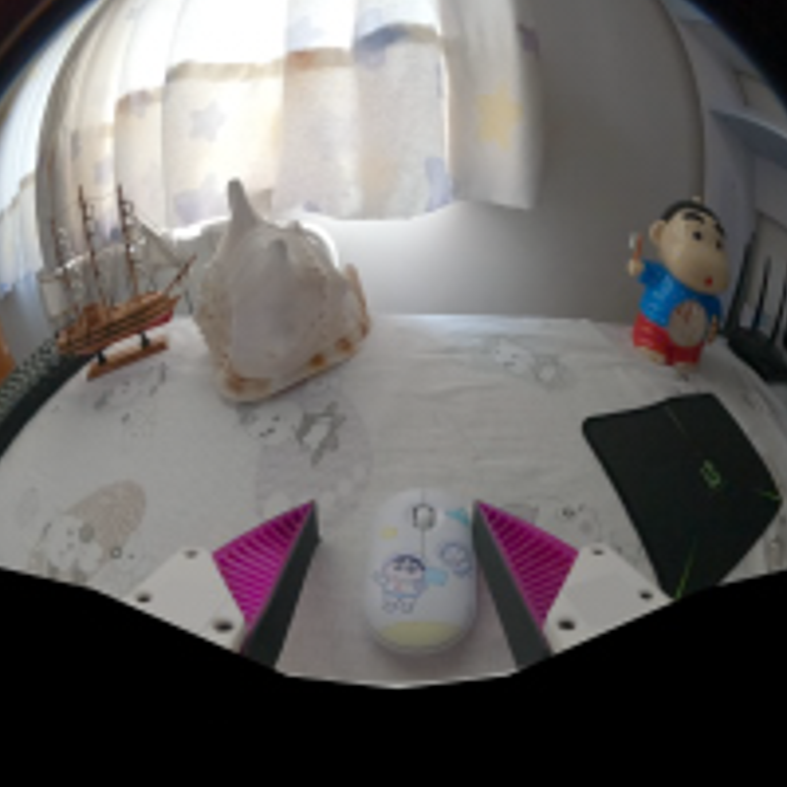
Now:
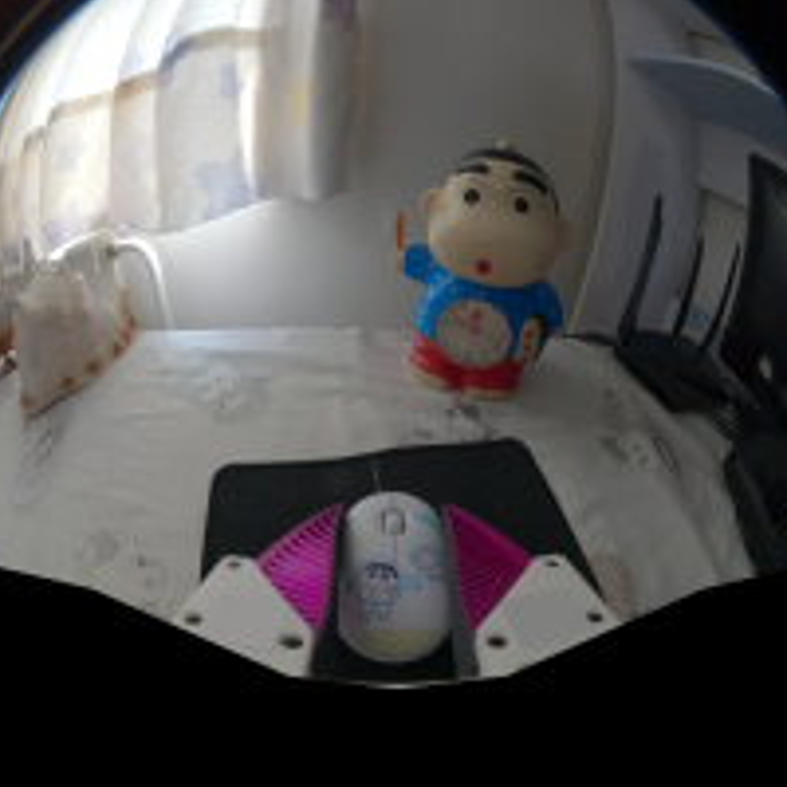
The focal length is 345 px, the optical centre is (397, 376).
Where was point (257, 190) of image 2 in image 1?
[452, 191]
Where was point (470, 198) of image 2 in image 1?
[696, 237]
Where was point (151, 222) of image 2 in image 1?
[346, 206]
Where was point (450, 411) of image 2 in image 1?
[676, 376]
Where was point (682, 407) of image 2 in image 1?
[771, 378]
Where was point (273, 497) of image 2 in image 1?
[630, 435]
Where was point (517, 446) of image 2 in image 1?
[713, 399]
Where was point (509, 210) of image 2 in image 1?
[714, 247]
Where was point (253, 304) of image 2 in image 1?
[429, 300]
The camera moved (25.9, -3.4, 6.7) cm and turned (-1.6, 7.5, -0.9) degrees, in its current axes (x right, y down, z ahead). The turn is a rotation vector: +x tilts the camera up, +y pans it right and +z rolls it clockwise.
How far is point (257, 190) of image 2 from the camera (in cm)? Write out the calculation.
Match in image 1: (452, 191)
Lens distortion: too large to triangulate
Depth by eye ≈ 46.7 cm
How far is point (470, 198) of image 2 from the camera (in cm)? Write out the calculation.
Match in image 1: (696, 237)
Lens distortion: too large to triangulate
Depth by eye ≈ 21.9 cm
